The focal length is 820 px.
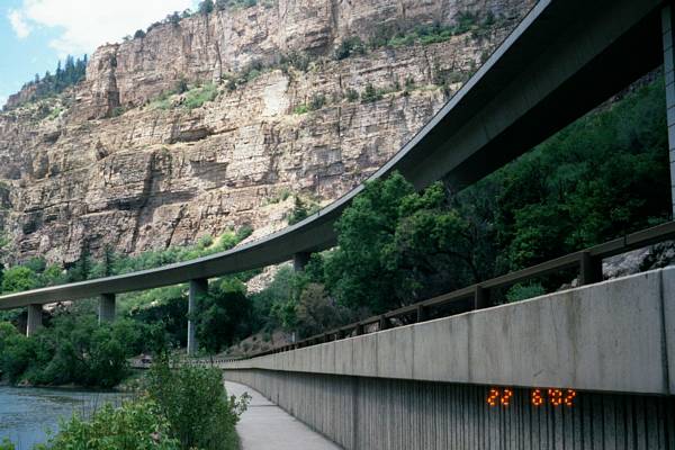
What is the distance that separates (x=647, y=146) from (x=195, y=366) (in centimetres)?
2022

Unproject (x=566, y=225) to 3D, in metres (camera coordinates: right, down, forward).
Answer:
(7.84, 0.02, 28.16)

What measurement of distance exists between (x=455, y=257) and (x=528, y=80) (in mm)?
9155

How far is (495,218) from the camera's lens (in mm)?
34312

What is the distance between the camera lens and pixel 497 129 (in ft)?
107

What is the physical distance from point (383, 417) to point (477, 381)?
6.08 m

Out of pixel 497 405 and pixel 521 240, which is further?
pixel 521 240

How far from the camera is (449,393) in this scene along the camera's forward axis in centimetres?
1098

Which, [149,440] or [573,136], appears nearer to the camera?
[149,440]

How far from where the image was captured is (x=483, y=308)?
935 centimetres

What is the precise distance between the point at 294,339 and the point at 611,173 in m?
44.4

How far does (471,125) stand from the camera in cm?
3488

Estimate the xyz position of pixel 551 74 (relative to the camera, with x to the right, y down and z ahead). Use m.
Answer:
(7.02, -4.92, 26.91)

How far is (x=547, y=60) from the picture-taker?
27.0 meters

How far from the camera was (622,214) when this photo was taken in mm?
24844

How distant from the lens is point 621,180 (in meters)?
26.3

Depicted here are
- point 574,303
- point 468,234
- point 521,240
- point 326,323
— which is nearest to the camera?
point 574,303

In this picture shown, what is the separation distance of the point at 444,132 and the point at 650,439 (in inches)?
1245

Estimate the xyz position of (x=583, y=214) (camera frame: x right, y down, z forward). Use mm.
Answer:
(7936, -345, 26531)

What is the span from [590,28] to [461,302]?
392 inches

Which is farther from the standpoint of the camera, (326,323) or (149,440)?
(326,323)

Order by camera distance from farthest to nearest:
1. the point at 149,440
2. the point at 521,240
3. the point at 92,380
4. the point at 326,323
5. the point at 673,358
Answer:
1. the point at 92,380
2. the point at 326,323
3. the point at 521,240
4. the point at 149,440
5. the point at 673,358

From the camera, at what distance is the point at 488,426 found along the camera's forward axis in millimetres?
9375
